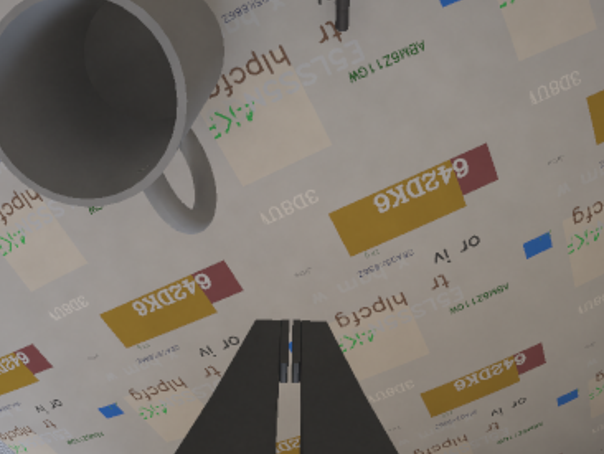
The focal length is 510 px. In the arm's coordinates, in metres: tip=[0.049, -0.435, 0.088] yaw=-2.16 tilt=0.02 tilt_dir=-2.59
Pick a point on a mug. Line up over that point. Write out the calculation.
Mug: at (104, 93)
Where the gripper would land: (288, 125)
Offset right in the picture ≈ -0.094 m
Offset up in the picture ≈ 0.020 m
Picture right, in the arm's axes = (cos(yaw), sin(yaw)) = (cos(-2.16), sin(-2.16)) = (-0.556, -0.831)
Picture up, in the arm's axes = (-sin(yaw), cos(yaw)) = (0.831, -0.556)
Move = offset right × picture right + offset up × picture up = -0.094 × (-0.556, -0.831) + 0.020 × (0.831, -0.556) = (0.069, 0.067) m
New position = tip + move = (0.049, -0.435) + (0.069, 0.067) = (0.118, -0.368) m
Length of the move = √(0.069² + 0.067²) = 0.096 m
Lined up to begin with (within 0.02 m)? 0.096 ≥ 0.02, so no
